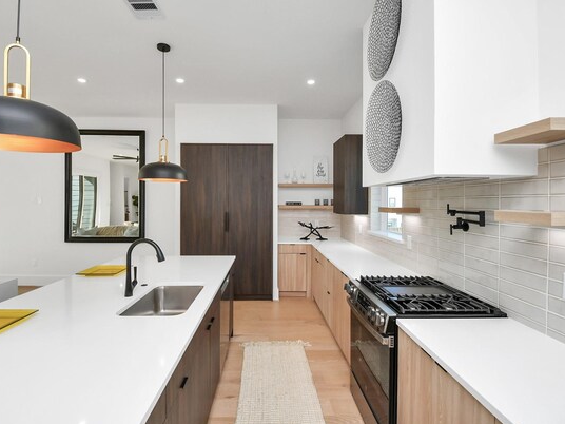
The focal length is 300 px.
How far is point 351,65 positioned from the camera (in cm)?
316

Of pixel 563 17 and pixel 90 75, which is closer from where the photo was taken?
pixel 563 17

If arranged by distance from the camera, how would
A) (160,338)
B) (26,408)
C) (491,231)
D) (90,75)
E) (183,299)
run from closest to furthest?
1. (26,408)
2. (160,338)
3. (491,231)
4. (183,299)
5. (90,75)

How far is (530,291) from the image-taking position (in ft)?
4.69

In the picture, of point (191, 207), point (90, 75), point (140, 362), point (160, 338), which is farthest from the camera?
point (191, 207)

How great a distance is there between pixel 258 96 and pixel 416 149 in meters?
2.99

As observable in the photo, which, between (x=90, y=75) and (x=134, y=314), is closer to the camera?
(x=134, y=314)

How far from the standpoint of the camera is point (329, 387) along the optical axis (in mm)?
2387

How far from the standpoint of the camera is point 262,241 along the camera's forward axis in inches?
174

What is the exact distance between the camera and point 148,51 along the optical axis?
2.78 m

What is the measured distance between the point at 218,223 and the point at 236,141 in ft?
4.08

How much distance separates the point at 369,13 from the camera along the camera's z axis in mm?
2273

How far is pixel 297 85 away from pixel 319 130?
5.20 ft

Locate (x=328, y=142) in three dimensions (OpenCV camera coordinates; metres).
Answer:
(0.79, -1.21, 5.20)

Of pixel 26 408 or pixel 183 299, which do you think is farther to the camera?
pixel 183 299

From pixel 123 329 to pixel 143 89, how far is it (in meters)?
3.41

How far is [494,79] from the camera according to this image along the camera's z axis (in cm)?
137

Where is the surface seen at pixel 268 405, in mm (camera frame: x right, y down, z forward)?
(-108, 1390, 2152)

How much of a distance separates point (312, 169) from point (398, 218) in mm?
2298

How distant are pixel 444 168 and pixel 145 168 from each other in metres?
2.22

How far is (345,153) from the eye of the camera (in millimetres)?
3754

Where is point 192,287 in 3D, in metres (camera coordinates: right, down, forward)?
(-0.64, 0.53, 2.07)

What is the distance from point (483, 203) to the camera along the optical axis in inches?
68.3
